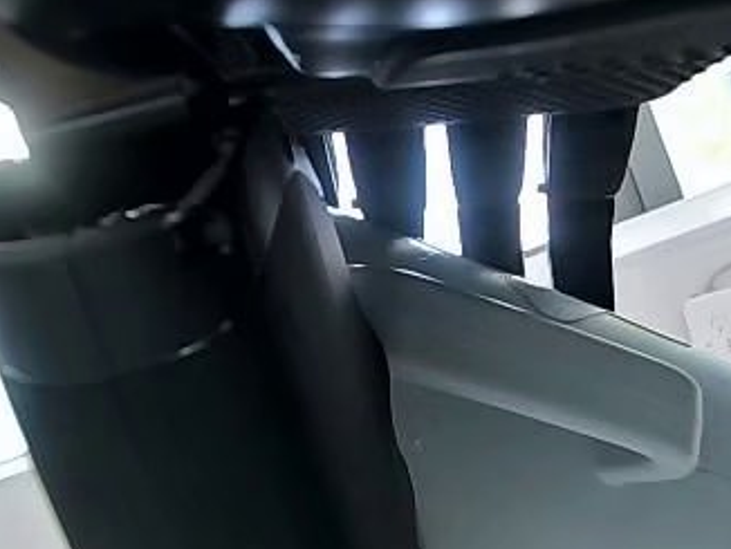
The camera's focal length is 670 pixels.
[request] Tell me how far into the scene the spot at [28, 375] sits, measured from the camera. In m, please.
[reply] 0.069
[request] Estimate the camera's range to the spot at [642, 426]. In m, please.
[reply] 0.118
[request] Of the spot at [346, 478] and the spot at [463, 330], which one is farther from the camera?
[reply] spot at [463, 330]
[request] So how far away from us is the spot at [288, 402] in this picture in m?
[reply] 0.074
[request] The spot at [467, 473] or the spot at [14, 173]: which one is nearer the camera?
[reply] spot at [14, 173]
